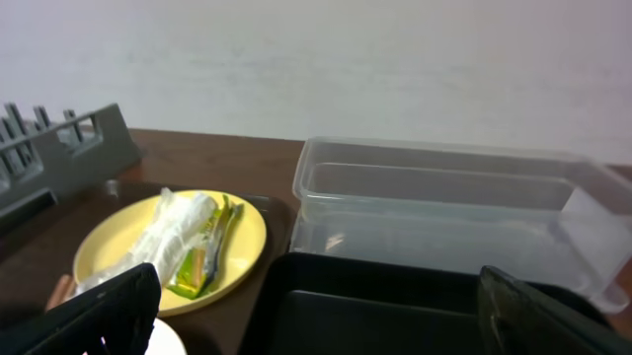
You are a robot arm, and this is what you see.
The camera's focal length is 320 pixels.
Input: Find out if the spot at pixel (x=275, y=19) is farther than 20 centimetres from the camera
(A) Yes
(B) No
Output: A
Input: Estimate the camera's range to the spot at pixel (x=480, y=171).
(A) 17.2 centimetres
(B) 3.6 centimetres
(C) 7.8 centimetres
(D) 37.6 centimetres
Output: D
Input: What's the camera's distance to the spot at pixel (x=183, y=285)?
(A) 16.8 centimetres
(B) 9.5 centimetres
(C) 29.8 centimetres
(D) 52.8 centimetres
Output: C
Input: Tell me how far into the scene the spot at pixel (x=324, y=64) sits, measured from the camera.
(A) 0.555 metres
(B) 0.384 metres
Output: A
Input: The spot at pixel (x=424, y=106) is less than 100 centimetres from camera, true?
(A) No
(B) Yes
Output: B
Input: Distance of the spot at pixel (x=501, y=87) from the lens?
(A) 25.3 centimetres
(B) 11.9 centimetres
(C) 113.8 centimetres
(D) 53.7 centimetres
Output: D
